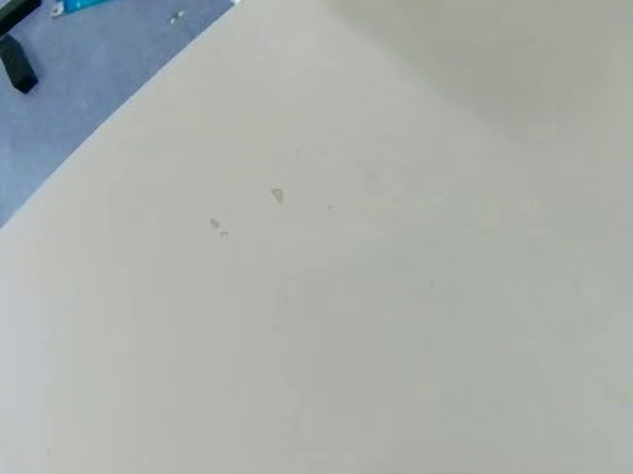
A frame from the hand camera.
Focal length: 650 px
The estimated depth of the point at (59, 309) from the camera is 54 cm.
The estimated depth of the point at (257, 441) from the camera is 45 cm.
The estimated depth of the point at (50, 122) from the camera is 180 cm.
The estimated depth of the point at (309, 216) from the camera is 48 cm.
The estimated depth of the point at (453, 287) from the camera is 43 cm.
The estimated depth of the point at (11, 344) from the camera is 55 cm.
